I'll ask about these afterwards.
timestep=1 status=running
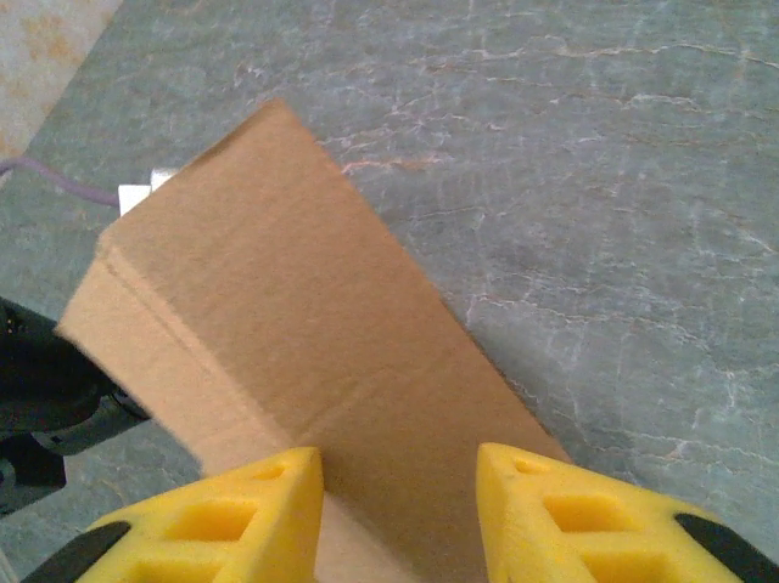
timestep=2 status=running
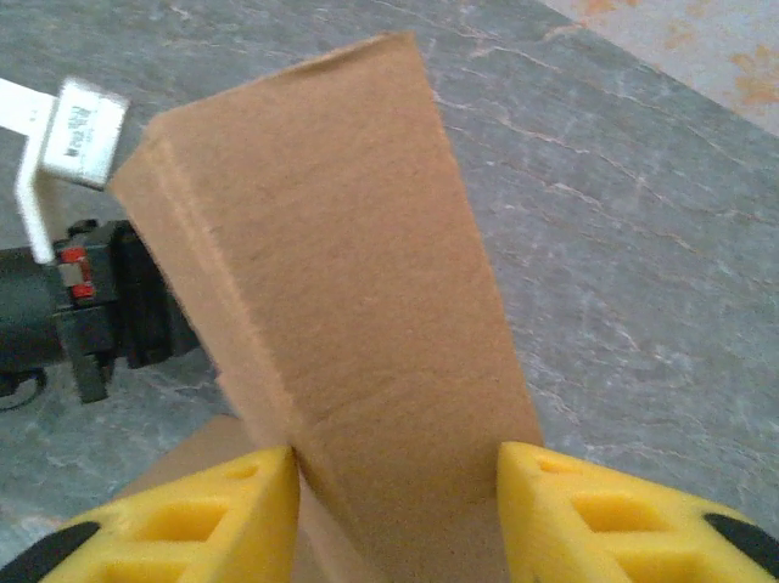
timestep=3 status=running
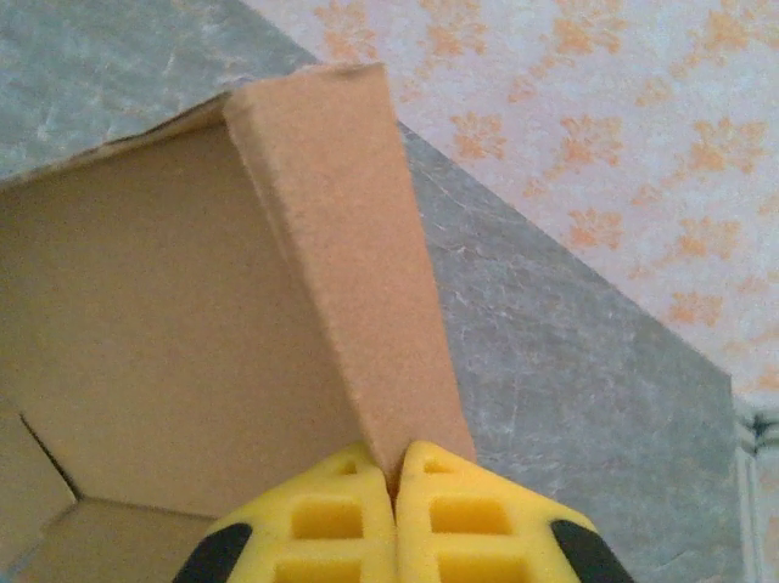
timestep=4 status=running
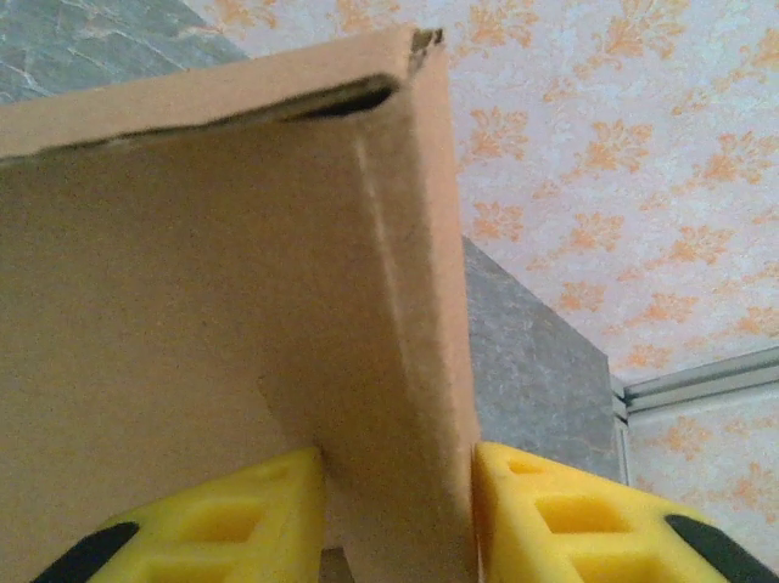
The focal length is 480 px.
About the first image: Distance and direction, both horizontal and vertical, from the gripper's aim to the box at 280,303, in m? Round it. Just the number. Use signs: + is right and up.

-0.02, +0.03

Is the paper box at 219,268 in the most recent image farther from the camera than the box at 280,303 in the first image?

No

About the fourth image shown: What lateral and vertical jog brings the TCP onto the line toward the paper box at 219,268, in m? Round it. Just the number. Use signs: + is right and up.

-0.03, +0.04

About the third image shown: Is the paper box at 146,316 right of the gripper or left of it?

left

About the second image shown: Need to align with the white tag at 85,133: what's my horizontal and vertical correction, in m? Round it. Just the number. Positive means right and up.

-0.13, +0.04

